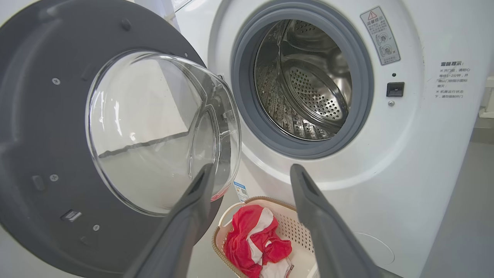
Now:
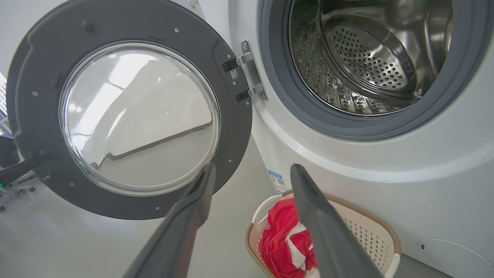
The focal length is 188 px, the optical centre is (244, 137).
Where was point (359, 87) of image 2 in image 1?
[308, 115]
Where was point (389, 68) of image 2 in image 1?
[330, 103]
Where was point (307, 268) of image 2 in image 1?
[263, 263]
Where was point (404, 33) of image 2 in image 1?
[340, 79]
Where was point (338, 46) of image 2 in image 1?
[293, 82]
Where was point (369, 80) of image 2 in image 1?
[316, 111]
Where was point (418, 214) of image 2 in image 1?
[343, 213]
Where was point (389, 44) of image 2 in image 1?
[330, 86]
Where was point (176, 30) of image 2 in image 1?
moved
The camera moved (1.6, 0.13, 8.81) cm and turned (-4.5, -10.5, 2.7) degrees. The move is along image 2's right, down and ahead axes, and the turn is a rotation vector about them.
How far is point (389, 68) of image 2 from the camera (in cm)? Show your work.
In image 1: (330, 103)
Lens distortion: too large to triangulate
Estimated depth ≈ 48.9 cm
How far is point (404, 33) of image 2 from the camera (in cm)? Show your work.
In image 1: (340, 79)
Lens distortion: too large to triangulate
Estimated depth ≈ 42.6 cm
